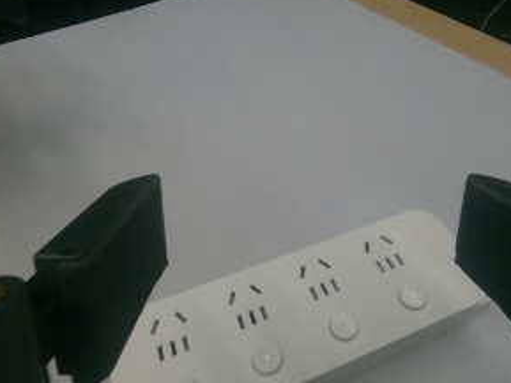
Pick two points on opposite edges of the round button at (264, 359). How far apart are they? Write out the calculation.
True span ~ 1.5 cm
Endpoints: (251, 359), (282, 359)
Span in pixels = 282 - 251 = 31 px
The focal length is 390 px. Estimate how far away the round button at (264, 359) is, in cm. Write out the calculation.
Distance = focal length * true span / span in pixels = 390 * 1.5 / 31 = 18.9 cm
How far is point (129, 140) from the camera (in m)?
0.345
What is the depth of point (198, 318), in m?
0.203
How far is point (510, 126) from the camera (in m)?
0.347
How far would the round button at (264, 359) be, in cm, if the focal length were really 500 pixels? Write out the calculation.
Distance = focal length * true span / span in pixels = 500 * 1.5 / 31 = 24.2 cm
